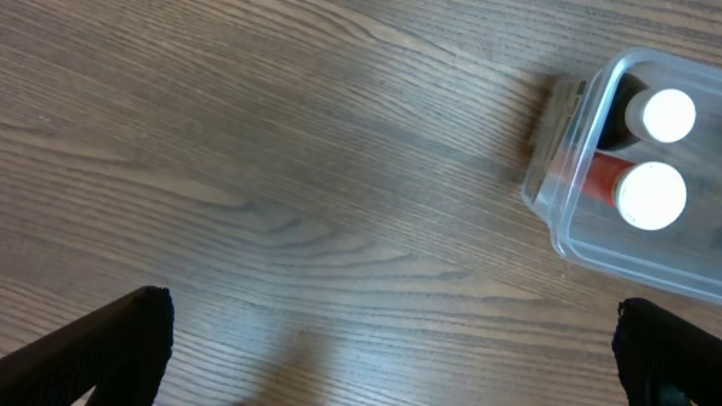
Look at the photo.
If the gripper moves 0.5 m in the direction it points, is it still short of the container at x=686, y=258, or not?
No.

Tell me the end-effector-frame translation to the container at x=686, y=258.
Right: 0.248 m; down: 0.180 m; forward: 0.238 m.

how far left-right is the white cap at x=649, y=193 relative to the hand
Right: 0.125 m.

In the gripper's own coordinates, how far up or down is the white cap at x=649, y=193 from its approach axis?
Down: 0.046 m.

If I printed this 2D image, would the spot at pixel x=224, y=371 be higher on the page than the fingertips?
No.

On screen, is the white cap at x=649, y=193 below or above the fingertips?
Above.

